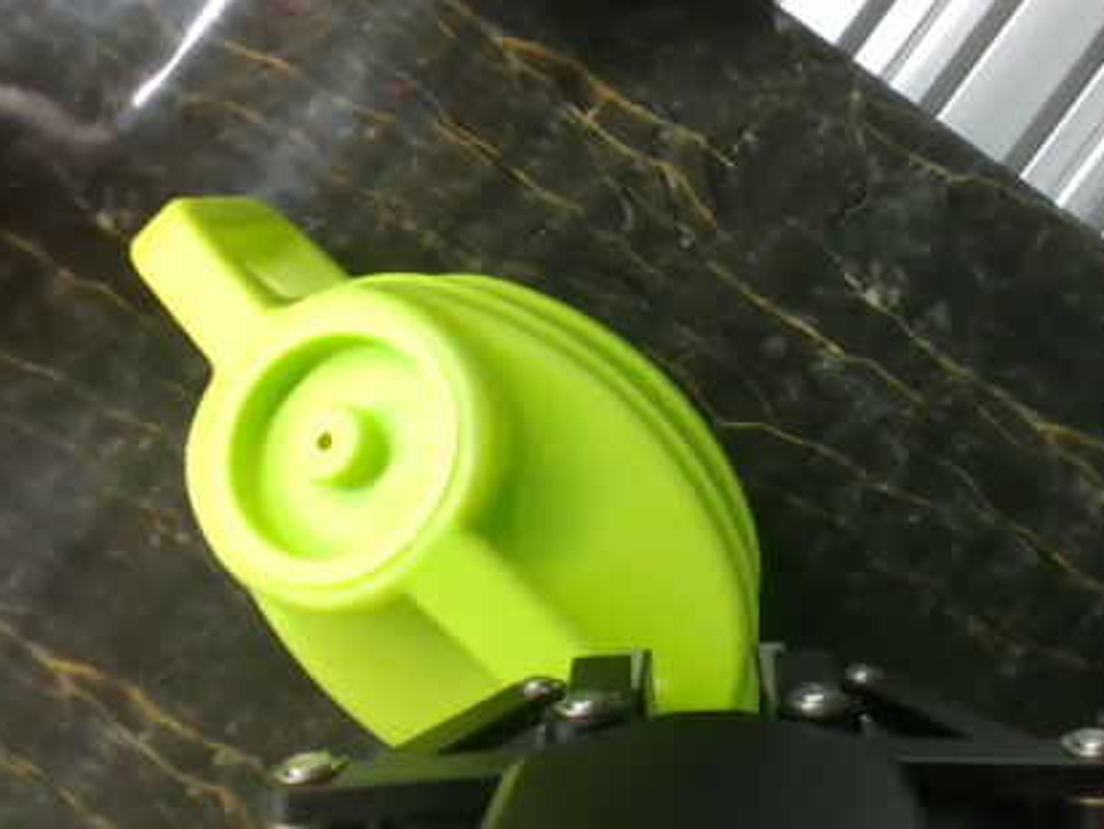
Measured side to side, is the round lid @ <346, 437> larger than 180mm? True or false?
False.

